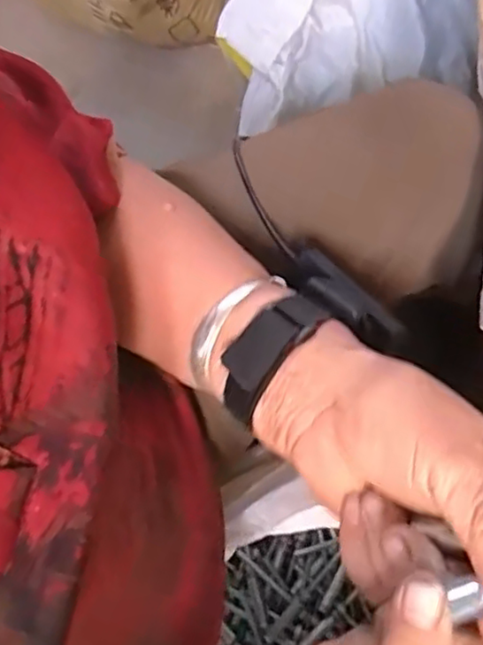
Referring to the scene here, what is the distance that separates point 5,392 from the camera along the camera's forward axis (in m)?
0.237

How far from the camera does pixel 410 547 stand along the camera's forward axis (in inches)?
9.55

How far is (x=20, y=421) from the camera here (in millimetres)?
242

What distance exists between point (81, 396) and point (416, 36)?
52.8 centimetres

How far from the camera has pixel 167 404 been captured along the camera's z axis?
1.242 ft

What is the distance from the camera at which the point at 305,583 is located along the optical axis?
0.678 metres

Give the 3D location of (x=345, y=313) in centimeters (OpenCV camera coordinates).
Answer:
(5.2, -0.6, 30.9)

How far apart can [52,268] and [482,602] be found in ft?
0.644

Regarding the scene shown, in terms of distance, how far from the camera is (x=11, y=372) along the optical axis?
238 mm

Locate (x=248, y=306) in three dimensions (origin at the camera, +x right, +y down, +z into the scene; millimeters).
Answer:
(5, -9, 308)

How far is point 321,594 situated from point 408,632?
48.8 cm

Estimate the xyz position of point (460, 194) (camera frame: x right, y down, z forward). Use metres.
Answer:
(0.134, -0.079, 0.369)

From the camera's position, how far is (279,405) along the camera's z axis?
0.939 ft

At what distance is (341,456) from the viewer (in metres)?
0.269

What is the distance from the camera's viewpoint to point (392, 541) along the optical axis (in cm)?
24.7
